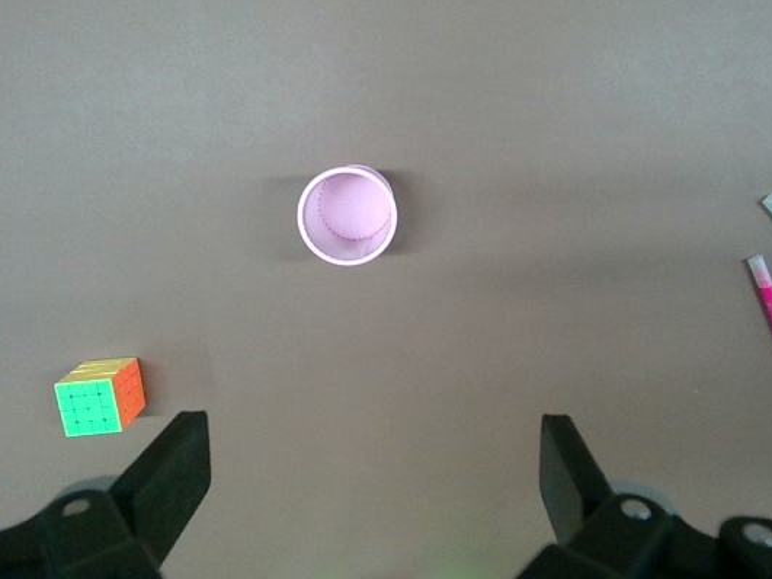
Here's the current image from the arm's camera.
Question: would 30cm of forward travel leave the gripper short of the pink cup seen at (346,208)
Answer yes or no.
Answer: yes

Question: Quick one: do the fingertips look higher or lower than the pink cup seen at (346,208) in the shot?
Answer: lower

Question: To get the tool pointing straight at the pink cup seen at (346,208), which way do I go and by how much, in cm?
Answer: left: 6cm, up: 5cm

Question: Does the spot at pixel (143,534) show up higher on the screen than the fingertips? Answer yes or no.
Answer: no

